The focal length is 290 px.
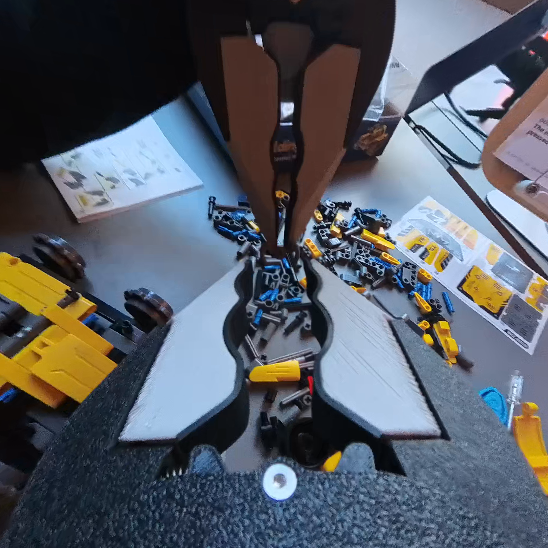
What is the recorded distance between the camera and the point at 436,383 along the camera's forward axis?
72 millimetres

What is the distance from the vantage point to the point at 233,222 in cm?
29.7

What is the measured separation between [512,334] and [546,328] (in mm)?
51

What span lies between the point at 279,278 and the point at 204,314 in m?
0.172

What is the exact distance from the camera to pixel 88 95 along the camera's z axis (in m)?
0.228

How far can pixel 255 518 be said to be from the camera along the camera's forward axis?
1.74 inches

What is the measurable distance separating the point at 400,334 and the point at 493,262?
1.139ft

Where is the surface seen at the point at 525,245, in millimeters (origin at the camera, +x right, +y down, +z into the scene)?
(333, -35, 382)

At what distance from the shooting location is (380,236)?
331 mm

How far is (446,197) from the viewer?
412 millimetres

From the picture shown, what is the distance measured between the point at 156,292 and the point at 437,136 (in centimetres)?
53.2

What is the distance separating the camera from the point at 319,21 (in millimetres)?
135

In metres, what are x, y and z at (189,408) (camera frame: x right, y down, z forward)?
(-0.020, 0.032, 0.067)

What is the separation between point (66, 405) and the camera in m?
0.153

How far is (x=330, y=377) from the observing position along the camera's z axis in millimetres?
74

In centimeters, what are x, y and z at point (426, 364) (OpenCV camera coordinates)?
(4.2, 2.5, 7.7)

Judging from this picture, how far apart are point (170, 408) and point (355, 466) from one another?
4.2 centimetres
